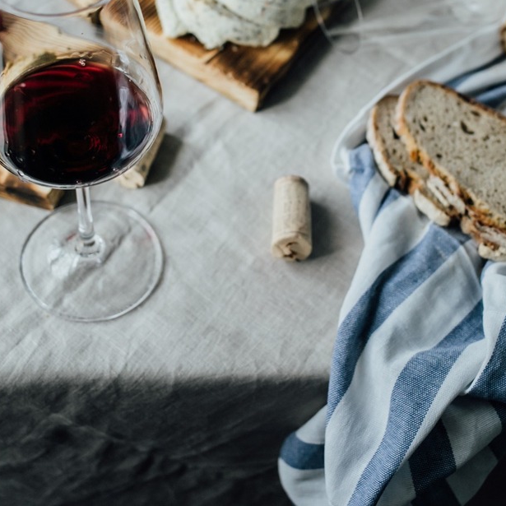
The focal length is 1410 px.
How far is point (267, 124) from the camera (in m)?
0.82
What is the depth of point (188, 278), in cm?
74.9
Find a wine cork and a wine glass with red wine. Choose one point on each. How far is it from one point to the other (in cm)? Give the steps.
Wine cork: pixel (291, 219), depth: about 75.3 cm
Wine glass with red wine: pixel (70, 109), depth: about 64.4 cm
Offset in the image plane: about 11.2 cm
Depth offset = 75.3 - 64.4 = 10.9 cm
Total distance = sqrt(offset in the image plane^2 + depth offset^2) = sqrt(11.2^2 + 10.9^2) = 15.6 cm
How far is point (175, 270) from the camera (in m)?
0.75
